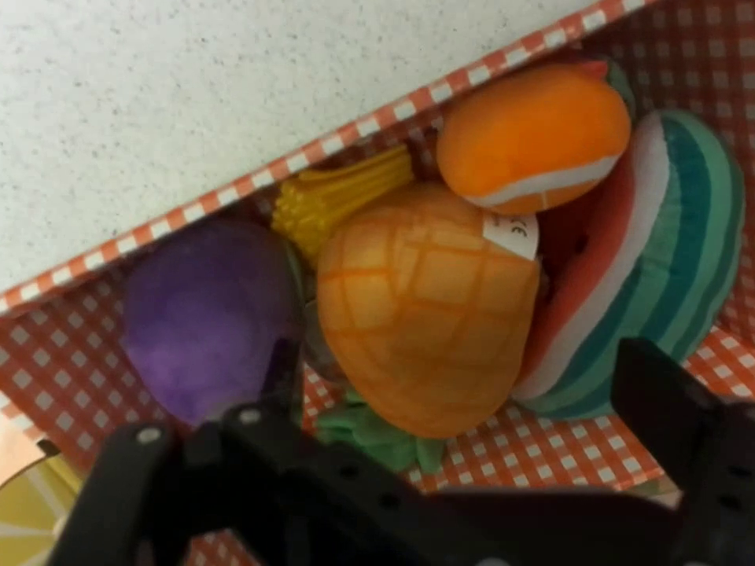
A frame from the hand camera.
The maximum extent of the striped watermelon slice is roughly 11 centimetres.
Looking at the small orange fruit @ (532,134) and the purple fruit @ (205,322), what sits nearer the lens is the small orange fruit.
